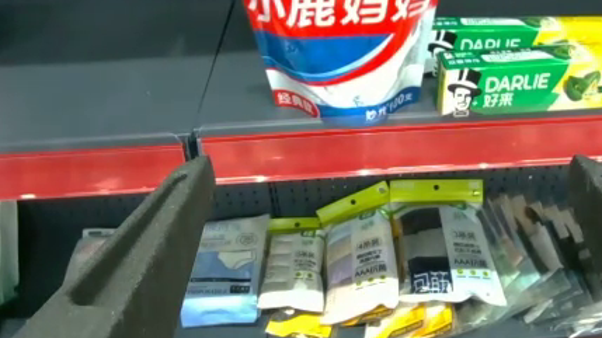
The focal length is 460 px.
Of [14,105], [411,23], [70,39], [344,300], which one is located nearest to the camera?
[411,23]

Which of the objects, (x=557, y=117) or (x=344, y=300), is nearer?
(x=557, y=117)

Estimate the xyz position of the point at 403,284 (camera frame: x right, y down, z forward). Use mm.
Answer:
(151, 171, 663)

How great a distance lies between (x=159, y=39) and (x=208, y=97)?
0.160 meters

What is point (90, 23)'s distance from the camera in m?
0.595

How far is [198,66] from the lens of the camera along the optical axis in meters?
0.488

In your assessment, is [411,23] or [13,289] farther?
[13,289]

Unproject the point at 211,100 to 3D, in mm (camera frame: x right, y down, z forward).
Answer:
(-80, -61, 429)

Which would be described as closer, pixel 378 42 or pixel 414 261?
pixel 378 42

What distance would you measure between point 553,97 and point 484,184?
48.6 cm

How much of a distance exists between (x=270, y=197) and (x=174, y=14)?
1.169 feet

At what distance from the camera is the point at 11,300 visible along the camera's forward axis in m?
0.808

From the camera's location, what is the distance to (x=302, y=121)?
374 mm

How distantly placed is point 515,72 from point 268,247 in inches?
21.57

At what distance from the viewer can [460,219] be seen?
714 mm

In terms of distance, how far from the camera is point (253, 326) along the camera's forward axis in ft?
2.379

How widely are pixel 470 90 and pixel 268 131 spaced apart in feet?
0.538

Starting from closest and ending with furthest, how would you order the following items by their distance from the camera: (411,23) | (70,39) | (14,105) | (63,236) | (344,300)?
(411,23) < (14,105) < (70,39) < (344,300) < (63,236)

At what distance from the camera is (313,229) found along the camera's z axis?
0.825 metres

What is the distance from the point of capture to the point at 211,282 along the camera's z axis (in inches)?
29.18

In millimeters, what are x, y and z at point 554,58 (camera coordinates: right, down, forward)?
(201, -88, 349)

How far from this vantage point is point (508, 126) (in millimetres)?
367

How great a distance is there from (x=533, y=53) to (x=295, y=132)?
0.202m
